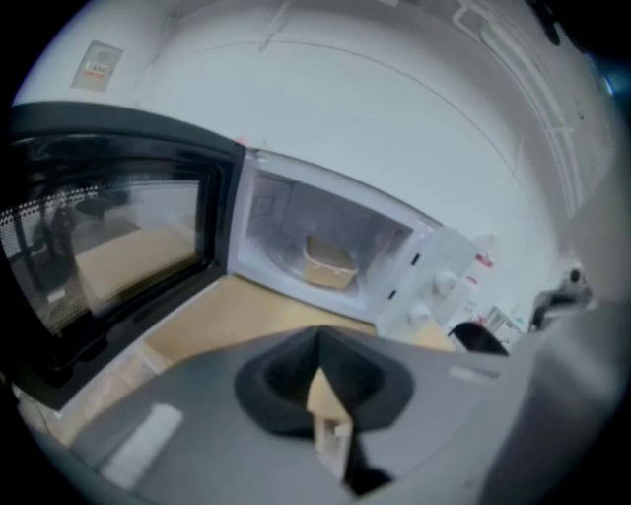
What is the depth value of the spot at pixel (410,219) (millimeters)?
209 mm.

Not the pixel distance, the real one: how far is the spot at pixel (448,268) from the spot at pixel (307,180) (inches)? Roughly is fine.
10 in.

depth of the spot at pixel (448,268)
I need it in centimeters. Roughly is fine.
19 cm.

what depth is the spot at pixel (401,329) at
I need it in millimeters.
247 mm.

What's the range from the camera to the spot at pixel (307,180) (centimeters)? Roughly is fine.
21 cm.

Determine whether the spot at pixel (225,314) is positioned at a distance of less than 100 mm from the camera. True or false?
False.

